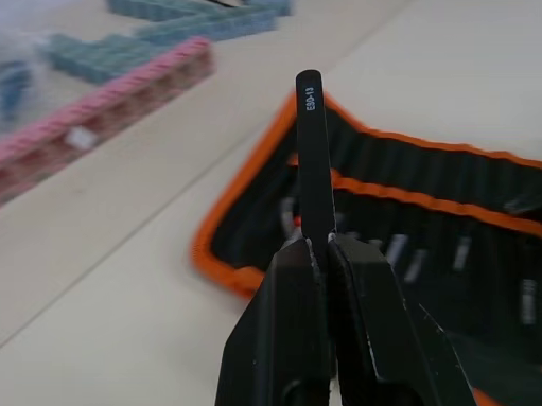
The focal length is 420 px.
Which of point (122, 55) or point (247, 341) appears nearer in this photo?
point (247, 341)

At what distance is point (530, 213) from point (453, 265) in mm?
66

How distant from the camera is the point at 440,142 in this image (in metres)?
0.30

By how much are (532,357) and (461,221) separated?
0.09 metres

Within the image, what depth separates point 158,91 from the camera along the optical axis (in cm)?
37.7

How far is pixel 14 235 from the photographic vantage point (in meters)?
0.28

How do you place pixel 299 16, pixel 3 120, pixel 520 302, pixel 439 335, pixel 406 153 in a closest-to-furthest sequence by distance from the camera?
pixel 439 335
pixel 520 302
pixel 406 153
pixel 3 120
pixel 299 16

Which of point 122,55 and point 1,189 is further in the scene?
point 122,55

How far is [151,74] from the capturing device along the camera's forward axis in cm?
36.8

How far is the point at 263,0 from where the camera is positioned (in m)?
0.50

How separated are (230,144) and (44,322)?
0.17m

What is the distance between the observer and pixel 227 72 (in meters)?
0.42

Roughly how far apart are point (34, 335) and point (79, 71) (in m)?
0.29

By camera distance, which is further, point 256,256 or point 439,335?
point 256,256

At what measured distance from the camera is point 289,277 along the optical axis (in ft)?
0.23

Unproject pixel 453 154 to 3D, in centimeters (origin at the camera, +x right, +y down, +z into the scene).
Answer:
(12.7, -3.4, 28.5)

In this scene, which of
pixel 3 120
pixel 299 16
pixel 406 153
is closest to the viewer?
pixel 406 153

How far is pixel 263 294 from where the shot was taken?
7.1cm

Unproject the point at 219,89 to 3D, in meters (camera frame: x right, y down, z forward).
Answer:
(-0.048, -0.106, 0.394)

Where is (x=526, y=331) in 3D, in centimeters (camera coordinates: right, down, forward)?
(12.0, 6.0, 18.9)

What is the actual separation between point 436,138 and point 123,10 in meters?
0.44

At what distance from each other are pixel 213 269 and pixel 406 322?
16.7 centimetres

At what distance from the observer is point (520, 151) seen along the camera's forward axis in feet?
0.94
